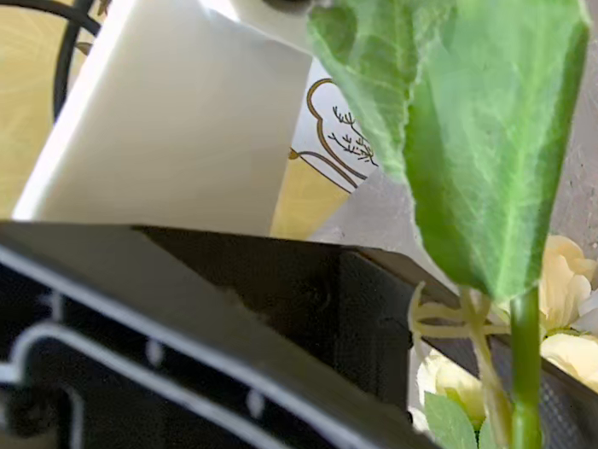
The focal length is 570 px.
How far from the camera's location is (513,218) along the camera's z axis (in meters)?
0.075

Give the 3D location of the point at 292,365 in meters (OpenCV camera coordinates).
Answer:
(-0.001, 0.019, 0.088)

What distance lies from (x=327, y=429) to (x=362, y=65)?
0.049 meters

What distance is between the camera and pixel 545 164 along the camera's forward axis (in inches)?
2.84

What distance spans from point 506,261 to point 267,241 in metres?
0.075

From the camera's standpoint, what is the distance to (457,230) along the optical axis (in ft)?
0.264

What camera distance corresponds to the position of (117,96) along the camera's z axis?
13.5 centimetres

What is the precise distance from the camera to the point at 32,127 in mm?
642

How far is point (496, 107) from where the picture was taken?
0.245 ft

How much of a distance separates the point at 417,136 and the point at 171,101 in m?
0.070

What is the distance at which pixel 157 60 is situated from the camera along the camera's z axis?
136 mm

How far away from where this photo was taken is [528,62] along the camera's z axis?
7.1 cm

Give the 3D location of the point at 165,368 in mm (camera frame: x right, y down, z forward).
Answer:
(-18, 20, 96)

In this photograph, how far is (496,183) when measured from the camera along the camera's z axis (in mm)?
76

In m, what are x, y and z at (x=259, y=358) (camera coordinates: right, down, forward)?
(-0.005, 0.018, 0.088)
